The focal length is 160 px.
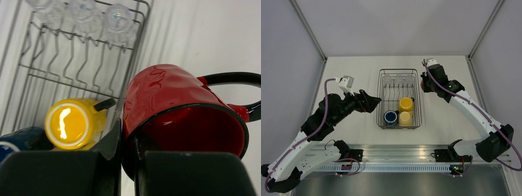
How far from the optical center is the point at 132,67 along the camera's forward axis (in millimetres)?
359

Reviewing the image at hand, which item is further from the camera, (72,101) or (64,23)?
(64,23)

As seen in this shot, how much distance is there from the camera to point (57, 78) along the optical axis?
1.197ft

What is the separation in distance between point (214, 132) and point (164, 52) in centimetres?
25.8

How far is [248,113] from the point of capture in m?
0.117

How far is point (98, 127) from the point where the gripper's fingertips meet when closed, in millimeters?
153

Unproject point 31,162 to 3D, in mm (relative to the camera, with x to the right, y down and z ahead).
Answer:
(-21, 14, 33)

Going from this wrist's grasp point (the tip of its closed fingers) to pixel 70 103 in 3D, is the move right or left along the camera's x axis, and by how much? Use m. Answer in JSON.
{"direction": "left", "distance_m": 0.093}

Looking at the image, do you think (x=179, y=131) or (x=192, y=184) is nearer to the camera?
(x=192, y=184)

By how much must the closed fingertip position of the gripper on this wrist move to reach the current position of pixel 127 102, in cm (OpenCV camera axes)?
(0.0, -1.7, -1.8)

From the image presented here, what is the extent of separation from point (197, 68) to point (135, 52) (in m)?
0.145

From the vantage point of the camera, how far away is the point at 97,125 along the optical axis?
28.0 centimetres

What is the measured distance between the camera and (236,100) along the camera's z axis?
352 mm

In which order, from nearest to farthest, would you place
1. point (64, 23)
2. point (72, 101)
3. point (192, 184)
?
1. point (192, 184)
2. point (72, 101)
3. point (64, 23)

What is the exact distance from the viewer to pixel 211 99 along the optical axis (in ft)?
0.321

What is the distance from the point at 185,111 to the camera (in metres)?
0.165

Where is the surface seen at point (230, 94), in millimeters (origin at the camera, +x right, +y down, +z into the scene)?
(226, -8, 352)

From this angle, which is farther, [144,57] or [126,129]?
[144,57]

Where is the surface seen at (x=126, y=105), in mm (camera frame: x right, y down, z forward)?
(-3, 6, 132)

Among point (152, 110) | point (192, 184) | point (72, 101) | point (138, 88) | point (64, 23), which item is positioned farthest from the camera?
point (64, 23)

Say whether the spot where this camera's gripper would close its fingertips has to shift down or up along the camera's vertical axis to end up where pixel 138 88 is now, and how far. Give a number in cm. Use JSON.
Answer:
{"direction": "up", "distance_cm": 2.8}

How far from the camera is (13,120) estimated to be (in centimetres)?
36.7

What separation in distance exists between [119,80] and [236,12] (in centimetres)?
30.4

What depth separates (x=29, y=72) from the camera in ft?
1.202

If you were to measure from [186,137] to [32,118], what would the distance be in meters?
0.350

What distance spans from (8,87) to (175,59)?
0.393m

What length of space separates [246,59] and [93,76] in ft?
1.125
